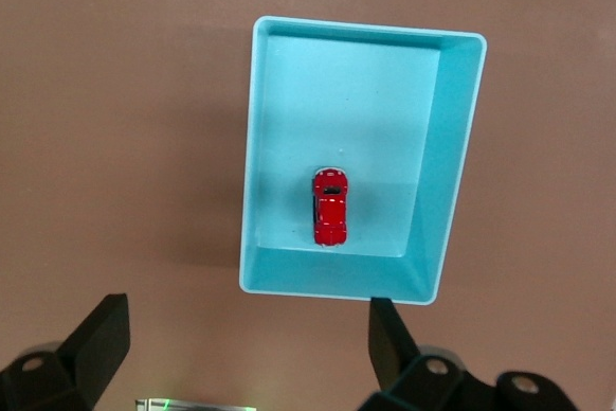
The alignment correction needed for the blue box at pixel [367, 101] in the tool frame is 12.9 cm to the right and 9.1 cm up.
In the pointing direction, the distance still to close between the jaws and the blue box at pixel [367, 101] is 38.5 cm.
